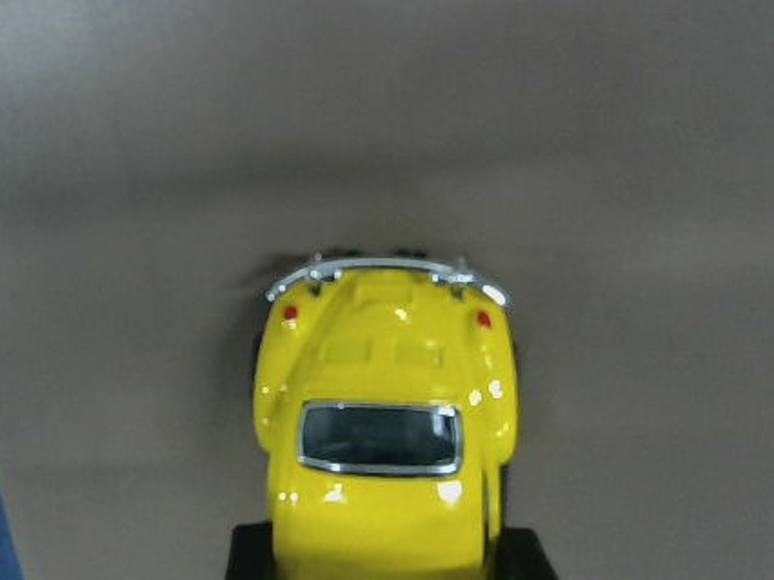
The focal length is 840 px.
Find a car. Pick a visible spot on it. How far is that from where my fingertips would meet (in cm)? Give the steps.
Where the fingertips would meet: at (380, 577), depth ≈ 16.0 cm
Car: at (378, 437), depth ≈ 13.3 cm
Forward = object depth - fingertip depth = 13.3 - 16.0 = -2.7 cm
Right of the fingertips ≈ -0.2 cm
Down from the fingertips ≈ -3.2 cm
Straight-line distance = √(forward² + right² + down²) = √((-2.7)² + (-0.2)² + (-3.2)²) = 4.2 cm
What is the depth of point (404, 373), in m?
0.135
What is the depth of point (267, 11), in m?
0.141
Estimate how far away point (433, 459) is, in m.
0.132
